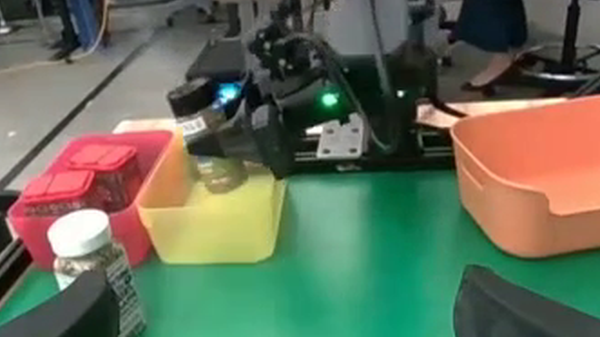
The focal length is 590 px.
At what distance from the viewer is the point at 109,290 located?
3.60 inches

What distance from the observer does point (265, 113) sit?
1.561 feet

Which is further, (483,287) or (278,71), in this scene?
(278,71)

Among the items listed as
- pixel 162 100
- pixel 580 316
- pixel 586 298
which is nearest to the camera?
pixel 580 316

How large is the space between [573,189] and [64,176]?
0.499 m

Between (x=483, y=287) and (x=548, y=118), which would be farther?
(x=548, y=118)

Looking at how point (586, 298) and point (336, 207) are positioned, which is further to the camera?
point (336, 207)

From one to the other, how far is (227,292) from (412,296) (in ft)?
0.509

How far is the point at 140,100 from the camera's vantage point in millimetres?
3398

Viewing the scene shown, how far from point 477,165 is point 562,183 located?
0.151 meters

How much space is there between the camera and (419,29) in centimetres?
53.9

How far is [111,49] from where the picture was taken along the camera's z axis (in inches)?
174.97

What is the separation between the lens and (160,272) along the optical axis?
1.762 feet

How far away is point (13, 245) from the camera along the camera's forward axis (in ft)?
1.846

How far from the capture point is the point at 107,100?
11.299 ft

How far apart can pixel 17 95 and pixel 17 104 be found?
0.178 meters

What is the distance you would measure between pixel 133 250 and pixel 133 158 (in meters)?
0.101

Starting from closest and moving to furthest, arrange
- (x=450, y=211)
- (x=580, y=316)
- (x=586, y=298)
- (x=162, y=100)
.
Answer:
(x=580, y=316), (x=586, y=298), (x=450, y=211), (x=162, y=100)

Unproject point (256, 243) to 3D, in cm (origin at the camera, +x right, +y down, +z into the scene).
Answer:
(-4.1, 6.8, 52.9)

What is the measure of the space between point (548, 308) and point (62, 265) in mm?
390

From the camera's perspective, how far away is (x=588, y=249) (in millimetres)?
514

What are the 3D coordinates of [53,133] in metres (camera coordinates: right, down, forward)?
(-1.342, -0.195, 3.071)

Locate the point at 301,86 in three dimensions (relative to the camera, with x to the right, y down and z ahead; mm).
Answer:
(0, -72, 521)
